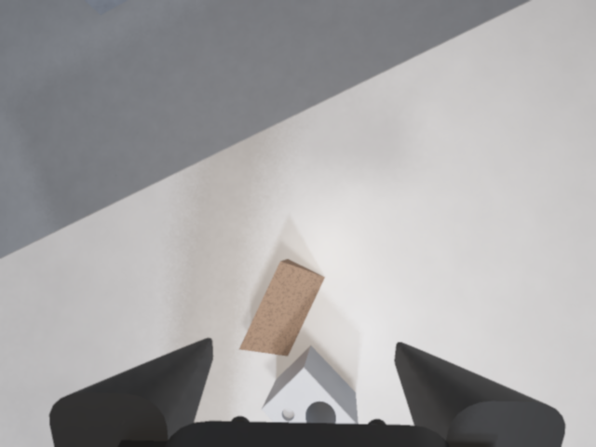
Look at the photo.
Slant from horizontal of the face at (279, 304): 44 deg
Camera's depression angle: 82 deg
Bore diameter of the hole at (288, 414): 11 millimeters
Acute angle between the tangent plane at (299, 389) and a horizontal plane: 0 deg
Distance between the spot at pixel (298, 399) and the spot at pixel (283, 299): 90 millimeters
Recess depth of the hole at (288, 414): 6 millimeters
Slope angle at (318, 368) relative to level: 90 deg
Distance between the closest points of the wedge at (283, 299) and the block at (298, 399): 8 millimeters
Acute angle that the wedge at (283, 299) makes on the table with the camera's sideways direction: 65 deg
